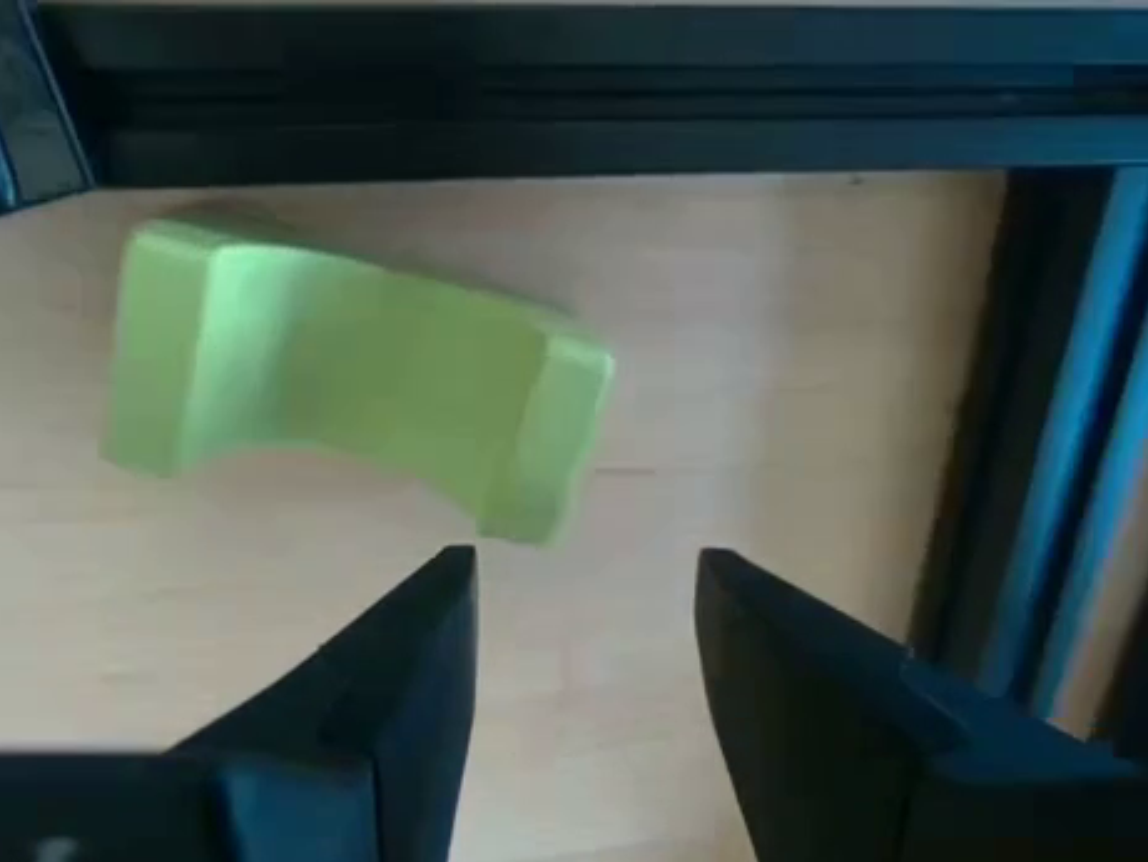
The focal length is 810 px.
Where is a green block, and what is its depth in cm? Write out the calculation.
Pixel: (292, 347)
Opposite edges: (117, 337), (593, 432)
Size in pixels = √((593 − 117)² + (432 − 337)²) = 485 px
Real size ≈ 6.1 cm
Depth = focal length × real size ÷ size in pixels = 810 × 6.1 ÷ 485 = 10.2 cm
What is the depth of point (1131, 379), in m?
0.124
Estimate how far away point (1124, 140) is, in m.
0.109
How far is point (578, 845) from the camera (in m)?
0.167
